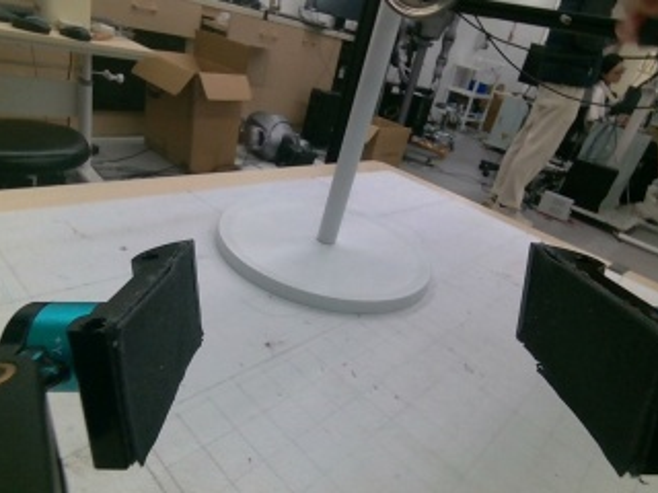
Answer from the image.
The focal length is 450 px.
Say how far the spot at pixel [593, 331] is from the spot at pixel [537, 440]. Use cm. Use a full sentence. Measured in 3D, the distance from the spot at pixel [593, 331] to the spot at pixel [537, 440] is 24.0 cm.
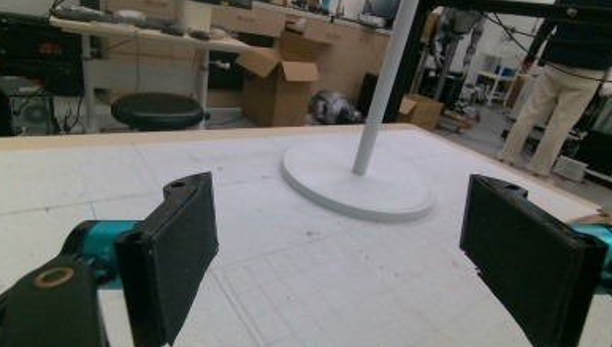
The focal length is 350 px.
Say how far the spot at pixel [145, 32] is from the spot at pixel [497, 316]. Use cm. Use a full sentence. Measured in 3D, the distance from the spot at pixel [145, 32] to the spot at pixel [497, 316] is 160.4 cm.
